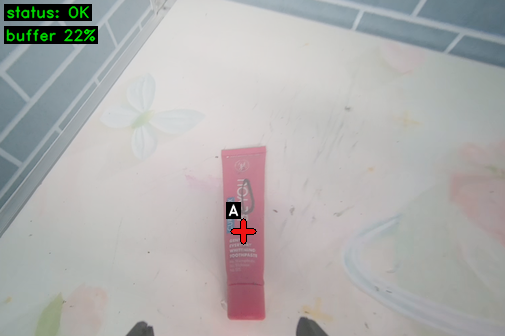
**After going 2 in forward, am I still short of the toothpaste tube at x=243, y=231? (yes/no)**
Yes.

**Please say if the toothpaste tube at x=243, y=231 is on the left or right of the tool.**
right

